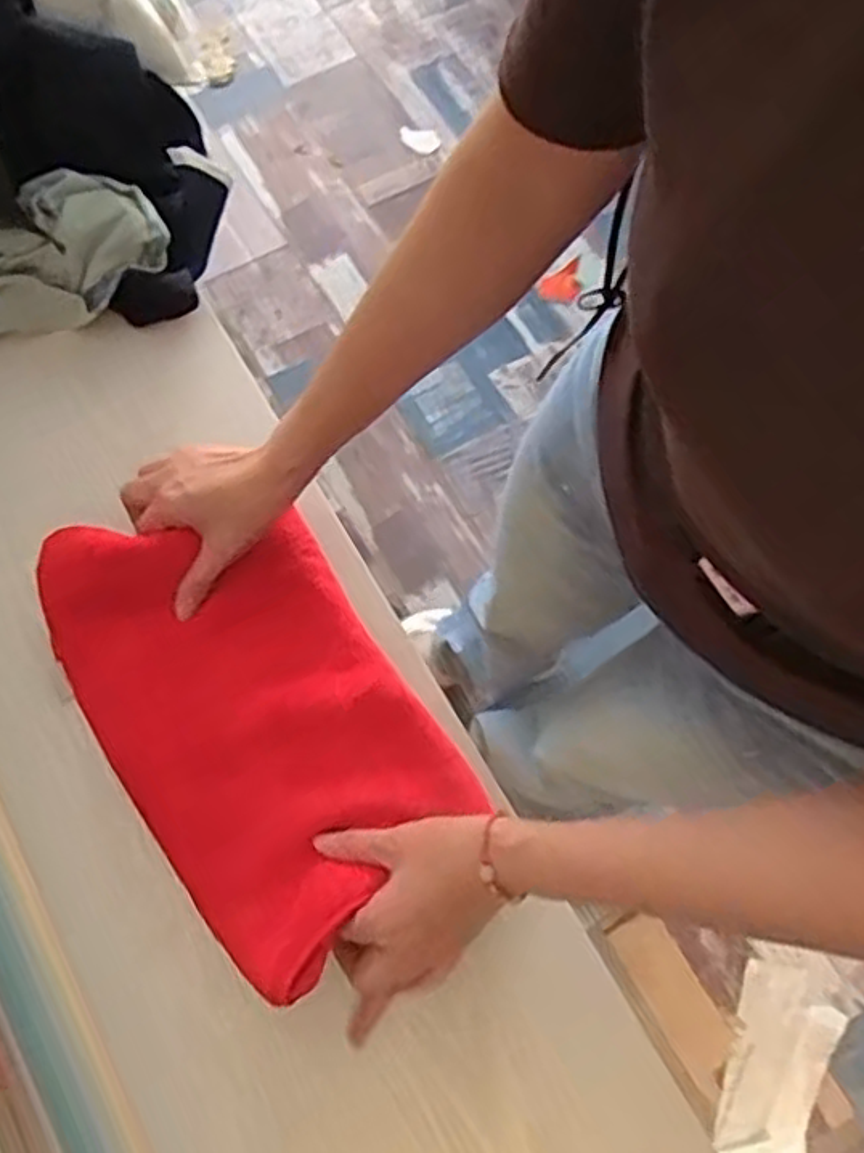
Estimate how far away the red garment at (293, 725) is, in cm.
57.6
